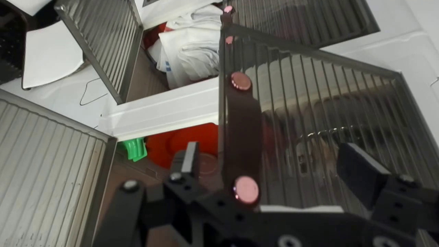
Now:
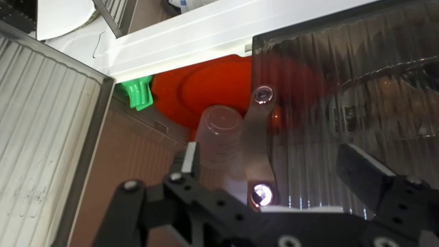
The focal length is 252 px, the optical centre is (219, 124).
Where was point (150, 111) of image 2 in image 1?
[144, 161]
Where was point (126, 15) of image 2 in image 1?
[124, 86]
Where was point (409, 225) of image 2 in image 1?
on the gripper
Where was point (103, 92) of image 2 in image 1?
[108, 149]
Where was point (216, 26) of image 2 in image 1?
[198, 102]
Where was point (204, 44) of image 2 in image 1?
[189, 115]
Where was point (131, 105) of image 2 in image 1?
[129, 158]
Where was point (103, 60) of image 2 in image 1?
[106, 123]
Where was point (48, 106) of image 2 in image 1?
[68, 166]
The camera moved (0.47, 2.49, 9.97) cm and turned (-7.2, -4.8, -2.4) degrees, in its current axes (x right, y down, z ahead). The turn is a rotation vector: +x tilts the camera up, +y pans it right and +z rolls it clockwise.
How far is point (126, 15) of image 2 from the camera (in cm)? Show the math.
In image 1: (124, 86)
Lens distortion: small
With the camera's turn undone = (124, 86) rotated by (7.2, 4.8, 2.4) degrees = (147, 51)
Shift in y = 51 - 15 = 36 px
Pixels from centre = 51 - 124 = -73 px
Depth = (focal length * move down - pixels from centre * move ahead) / shift = (252 * 2.49 - (-73) * 9.97) / 36 = (627.48 - (-727.81)) / 36 = 1355.29 / 36 = 37.6 cm
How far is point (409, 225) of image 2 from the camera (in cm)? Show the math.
In image 1: it moves with the camera, so can't triangulate
Estimated depth: about 8.1 cm
